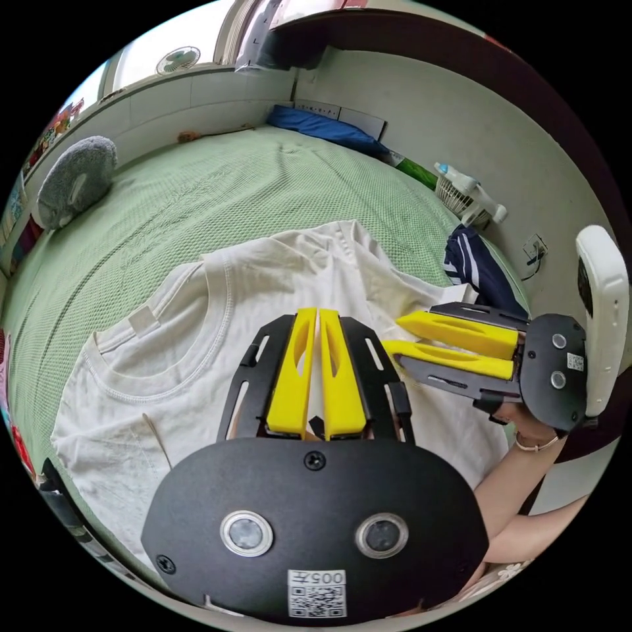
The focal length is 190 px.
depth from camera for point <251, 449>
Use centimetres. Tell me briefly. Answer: Point <251, 449> appears at a camera distance of 4.9 cm.
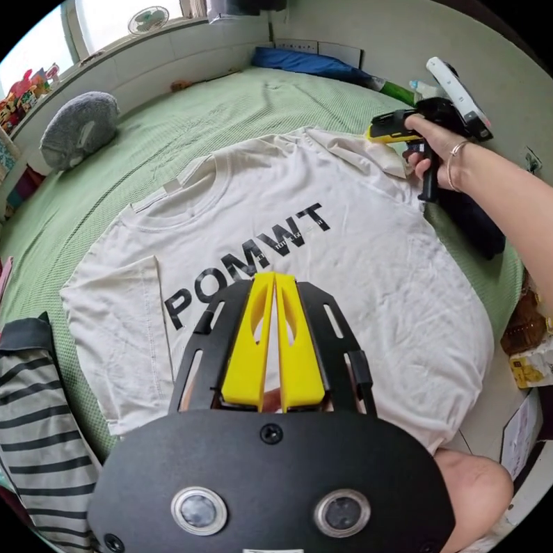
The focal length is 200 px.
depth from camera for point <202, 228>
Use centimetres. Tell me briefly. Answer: Point <202, 228> appears at a camera distance of 32.3 cm.
